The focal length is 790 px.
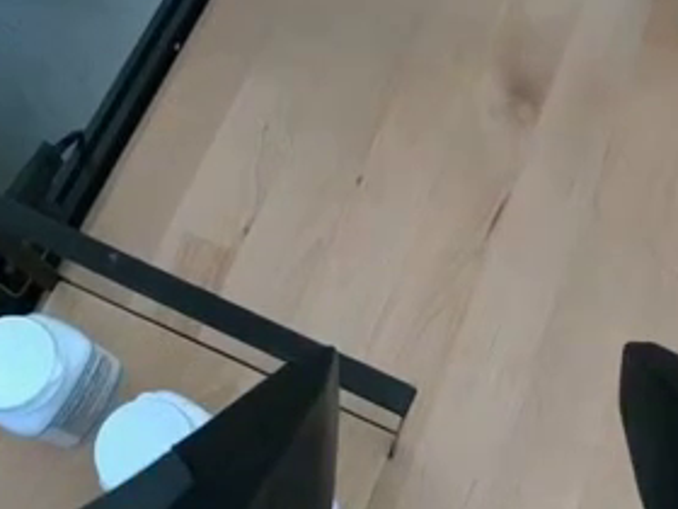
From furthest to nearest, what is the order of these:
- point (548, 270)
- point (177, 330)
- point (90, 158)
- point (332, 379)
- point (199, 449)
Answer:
point (90, 158)
point (548, 270)
point (177, 330)
point (332, 379)
point (199, 449)

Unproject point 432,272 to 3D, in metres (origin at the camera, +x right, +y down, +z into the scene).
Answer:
(0.057, 0.011, 0.476)

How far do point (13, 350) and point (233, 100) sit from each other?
0.241 metres

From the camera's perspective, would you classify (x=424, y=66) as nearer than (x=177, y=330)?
No

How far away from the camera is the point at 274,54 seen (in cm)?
53.3

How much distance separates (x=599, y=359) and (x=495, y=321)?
65mm

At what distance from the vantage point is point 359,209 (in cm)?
49.2

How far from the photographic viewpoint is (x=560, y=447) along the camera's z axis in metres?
0.438

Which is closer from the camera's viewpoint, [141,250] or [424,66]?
[141,250]

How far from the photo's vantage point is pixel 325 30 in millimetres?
538

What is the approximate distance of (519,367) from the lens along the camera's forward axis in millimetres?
454

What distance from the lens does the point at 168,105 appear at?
52.4 cm

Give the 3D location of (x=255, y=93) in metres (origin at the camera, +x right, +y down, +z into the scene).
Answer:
(-0.053, -0.105, 0.524)

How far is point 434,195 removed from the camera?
493 mm

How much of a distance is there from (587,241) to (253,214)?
0.680 feet

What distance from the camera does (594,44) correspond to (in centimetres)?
52.5

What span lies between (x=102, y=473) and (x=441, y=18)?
14.51 inches

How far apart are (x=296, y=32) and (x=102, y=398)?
27.6cm

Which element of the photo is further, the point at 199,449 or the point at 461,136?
the point at 461,136

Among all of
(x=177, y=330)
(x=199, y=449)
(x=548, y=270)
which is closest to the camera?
(x=199, y=449)

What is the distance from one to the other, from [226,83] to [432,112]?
137 mm

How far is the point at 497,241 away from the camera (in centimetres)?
48.1

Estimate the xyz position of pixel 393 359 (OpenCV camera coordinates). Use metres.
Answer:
(0.033, 0.061, 0.459)
